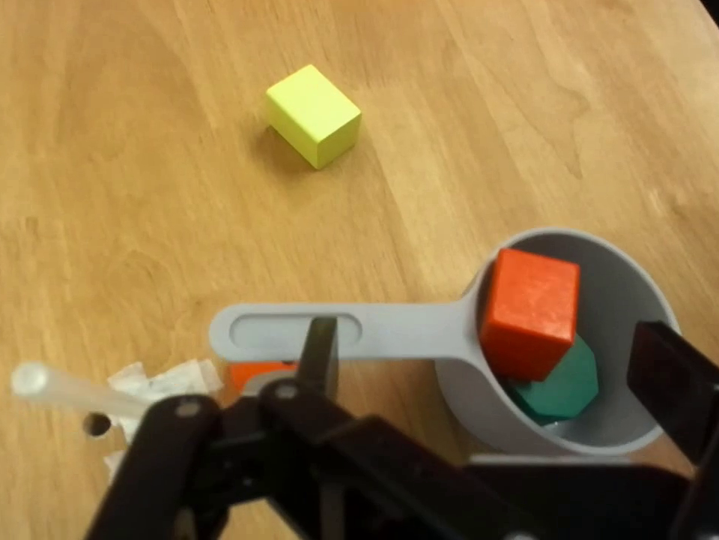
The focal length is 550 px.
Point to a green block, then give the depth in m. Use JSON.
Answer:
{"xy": [565, 382], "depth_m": 0.202}

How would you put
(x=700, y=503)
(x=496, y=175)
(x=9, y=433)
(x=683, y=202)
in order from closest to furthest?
(x=700, y=503) < (x=9, y=433) < (x=496, y=175) < (x=683, y=202)

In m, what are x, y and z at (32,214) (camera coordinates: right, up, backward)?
(-0.131, 0.022, -0.226)

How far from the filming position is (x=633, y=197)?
30.7 cm

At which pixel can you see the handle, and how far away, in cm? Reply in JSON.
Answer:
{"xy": [408, 331], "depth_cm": 17.8}

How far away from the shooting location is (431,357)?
176mm

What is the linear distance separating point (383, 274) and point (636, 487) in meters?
0.170

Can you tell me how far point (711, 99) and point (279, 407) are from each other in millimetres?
381

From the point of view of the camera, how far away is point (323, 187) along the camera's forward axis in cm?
26.2

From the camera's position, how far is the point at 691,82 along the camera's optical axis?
36.2cm

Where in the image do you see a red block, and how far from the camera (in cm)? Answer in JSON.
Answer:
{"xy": [532, 307], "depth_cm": 17.6}

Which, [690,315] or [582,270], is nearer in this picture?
[582,270]

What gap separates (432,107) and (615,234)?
0.121 m

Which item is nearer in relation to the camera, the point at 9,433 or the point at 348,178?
the point at 9,433

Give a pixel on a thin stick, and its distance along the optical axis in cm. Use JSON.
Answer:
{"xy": [79, 394], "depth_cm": 13.0}

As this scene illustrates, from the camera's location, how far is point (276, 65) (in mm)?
286

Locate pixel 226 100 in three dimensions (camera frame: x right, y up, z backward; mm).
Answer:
(-64, 82, -270)

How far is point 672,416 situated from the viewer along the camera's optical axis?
0.135 metres

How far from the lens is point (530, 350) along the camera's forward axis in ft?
0.586

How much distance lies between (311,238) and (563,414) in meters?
0.128

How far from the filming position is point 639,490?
8.8cm
